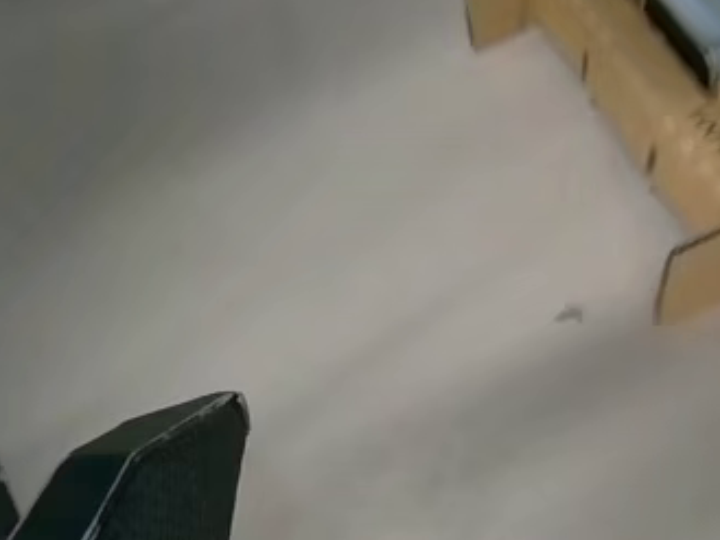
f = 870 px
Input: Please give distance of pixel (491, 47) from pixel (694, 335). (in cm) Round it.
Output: 13 centimetres
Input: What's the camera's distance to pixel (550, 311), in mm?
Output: 274 millimetres
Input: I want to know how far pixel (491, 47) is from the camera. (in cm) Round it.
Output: 33 centimetres
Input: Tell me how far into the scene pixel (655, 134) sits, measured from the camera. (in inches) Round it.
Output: 10 inches
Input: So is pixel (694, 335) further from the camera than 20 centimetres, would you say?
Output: yes
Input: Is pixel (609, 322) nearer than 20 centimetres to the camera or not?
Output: no
